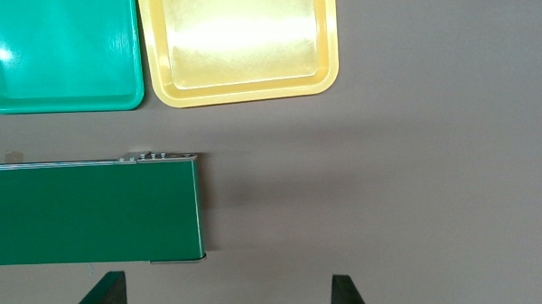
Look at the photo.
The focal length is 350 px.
The remaining forward travel before the fingers are even with the yellow tray at 234,20 is 365 millimetres.
Seen from the wrist camera, the yellow tray at 234,20 sits off the gripper axis vertically, at 214 millimetres up.
